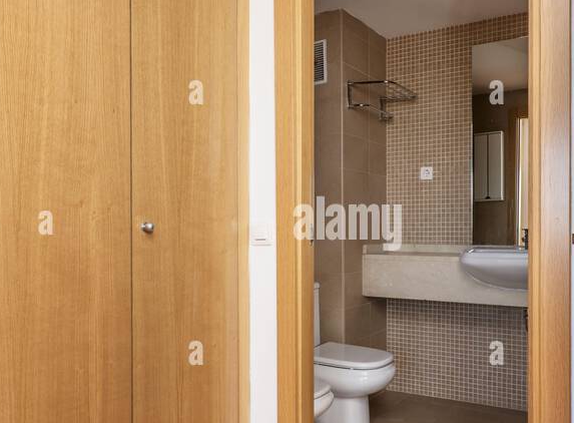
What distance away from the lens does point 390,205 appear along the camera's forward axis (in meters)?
3.40

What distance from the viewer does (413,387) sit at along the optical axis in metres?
3.23

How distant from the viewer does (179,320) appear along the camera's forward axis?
4.99ft

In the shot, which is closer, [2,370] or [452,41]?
[2,370]

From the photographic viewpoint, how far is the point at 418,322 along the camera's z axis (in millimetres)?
3252

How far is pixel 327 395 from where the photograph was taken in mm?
2158

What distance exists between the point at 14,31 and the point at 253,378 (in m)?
1.14

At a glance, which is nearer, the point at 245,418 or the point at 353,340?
the point at 245,418

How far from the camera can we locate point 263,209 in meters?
1.75

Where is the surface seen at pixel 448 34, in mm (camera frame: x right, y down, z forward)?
(1004, -1057, 3272)

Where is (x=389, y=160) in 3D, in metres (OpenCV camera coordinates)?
(0.68, -0.31, 3.43)

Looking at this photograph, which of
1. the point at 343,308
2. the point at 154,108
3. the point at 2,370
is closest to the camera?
the point at 2,370

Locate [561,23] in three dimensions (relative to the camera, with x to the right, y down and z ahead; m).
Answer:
(0.65, -0.43, 1.23)

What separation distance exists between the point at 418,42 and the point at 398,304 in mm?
1652

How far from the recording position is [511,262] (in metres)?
2.44

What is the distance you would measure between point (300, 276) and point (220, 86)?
63cm

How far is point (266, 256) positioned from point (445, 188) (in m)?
1.82

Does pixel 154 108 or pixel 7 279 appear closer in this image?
pixel 7 279

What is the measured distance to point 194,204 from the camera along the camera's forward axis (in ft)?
5.25

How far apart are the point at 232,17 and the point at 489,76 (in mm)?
1856

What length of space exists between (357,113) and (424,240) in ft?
2.84

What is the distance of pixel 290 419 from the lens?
1.62 meters

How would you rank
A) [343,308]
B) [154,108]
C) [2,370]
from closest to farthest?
1. [2,370]
2. [154,108]
3. [343,308]
